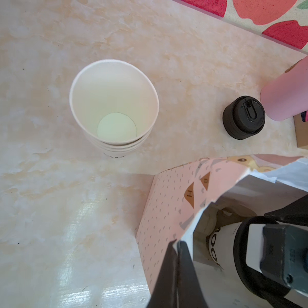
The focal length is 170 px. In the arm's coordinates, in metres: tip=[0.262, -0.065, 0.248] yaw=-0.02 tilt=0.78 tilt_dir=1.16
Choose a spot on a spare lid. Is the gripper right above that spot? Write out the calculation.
Spare lid: pixel (243, 117)
Spot straight below the gripper: (132, 212)
Offset right in the picture ≈ 0.221 m
Offset up in the picture ≈ 0.180 m
Picture right, in the arm's axes = (cos(yaw), sin(yaw)) = (cos(-0.02), sin(-0.02)) = (1.000, -0.020)
Picture up, in the arm's axes = (-sin(yaw), cos(yaw)) = (0.020, 1.000)
Move = offset right × picture right + offset up × picture up = 0.221 × (1.000, -0.020) + 0.180 × (0.020, 1.000) = (0.225, 0.176) m
Goal = tip + move = (0.262, -0.065) + (0.225, 0.176) = (0.487, 0.111) m
Length of the move = √(0.225² + 0.176²) = 0.286 m
Lined up (within 0.02 m)? 0.286 ≥ 0.02, so no
